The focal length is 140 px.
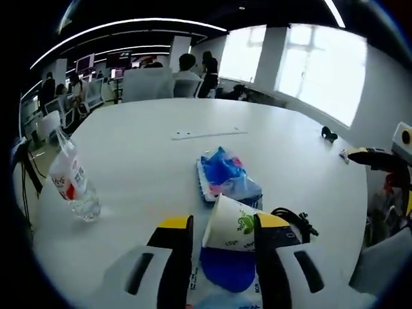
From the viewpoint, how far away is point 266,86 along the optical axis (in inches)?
97.04

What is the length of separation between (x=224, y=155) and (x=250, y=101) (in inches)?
107.95

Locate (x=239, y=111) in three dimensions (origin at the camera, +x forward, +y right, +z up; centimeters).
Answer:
(80.2, 12.2, 29.4)

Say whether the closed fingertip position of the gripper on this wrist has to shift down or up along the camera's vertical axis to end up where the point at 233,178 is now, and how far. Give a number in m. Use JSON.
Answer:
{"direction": "up", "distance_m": 0.020}

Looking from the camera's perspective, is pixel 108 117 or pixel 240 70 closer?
pixel 108 117

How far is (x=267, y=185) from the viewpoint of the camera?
0.294 m

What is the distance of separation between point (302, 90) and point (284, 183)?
2.481m

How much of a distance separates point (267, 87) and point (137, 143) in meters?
2.861

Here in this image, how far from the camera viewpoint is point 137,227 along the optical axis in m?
0.160

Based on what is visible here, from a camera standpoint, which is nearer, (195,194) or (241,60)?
(195,194)

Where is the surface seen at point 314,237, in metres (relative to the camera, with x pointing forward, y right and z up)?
(0.184, 0.185, -0.153)

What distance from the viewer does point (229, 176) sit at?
217 millimetres

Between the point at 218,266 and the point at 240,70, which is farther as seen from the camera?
the point at 240,70

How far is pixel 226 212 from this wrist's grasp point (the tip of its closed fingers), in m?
0.015

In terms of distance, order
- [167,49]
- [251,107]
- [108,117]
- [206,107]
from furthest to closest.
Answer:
[167,49], [251,107], [206,107], [108,117]

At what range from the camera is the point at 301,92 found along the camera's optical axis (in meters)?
1.949

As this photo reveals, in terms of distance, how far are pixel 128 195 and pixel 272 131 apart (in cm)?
60.8

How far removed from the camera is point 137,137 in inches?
14.34

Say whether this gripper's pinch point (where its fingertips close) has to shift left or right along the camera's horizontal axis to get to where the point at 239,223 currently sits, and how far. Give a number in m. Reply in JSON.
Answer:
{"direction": "right", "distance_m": 0.024}

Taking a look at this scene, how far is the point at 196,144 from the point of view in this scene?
38.3cm

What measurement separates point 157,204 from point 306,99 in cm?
263.4

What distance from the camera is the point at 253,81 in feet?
8.940

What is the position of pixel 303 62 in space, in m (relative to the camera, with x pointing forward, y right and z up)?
(1.693, 1.569, 1.801)

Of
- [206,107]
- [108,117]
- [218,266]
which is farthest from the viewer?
[206,107]

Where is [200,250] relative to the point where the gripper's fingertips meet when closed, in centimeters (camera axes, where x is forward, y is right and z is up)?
(2.5, -2.2, -7.1)

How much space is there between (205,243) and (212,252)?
39 mm

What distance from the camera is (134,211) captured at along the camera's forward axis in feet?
0.591
